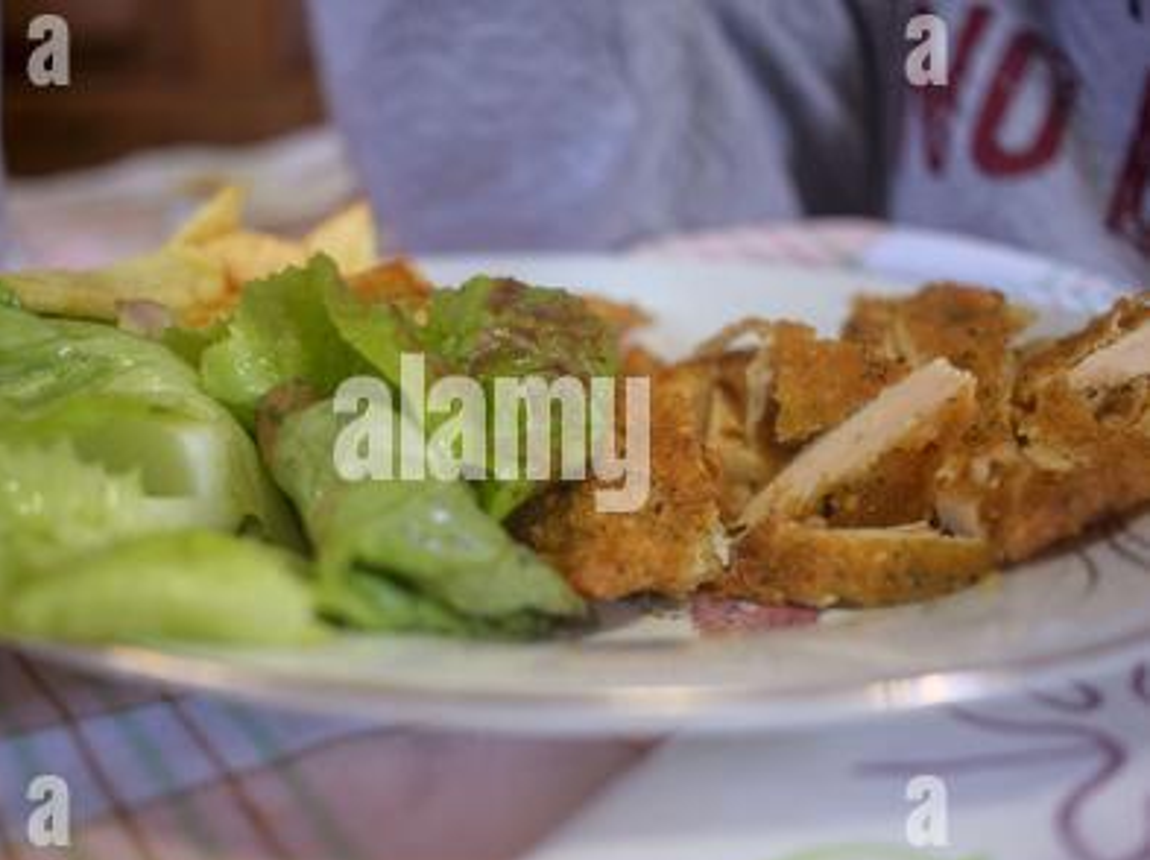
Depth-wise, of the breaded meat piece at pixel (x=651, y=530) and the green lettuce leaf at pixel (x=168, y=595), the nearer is the green lettuce leaf.
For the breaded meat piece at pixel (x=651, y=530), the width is 2.9 cm.
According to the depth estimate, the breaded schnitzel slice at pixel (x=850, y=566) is 38.4 cm from the camera.
